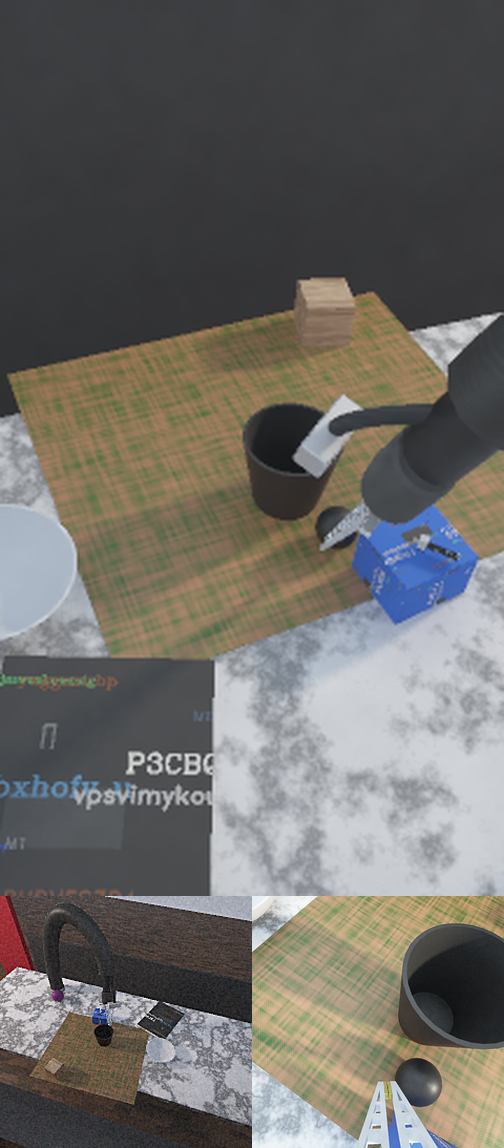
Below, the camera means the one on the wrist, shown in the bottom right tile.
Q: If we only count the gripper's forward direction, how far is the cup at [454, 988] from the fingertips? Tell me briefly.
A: The axial distance from the jaws to the cup at [454, 988] is 1.6 in.
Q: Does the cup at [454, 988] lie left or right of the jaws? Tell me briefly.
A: Relative to my fingers, the cup at [454, 988] is on my right.
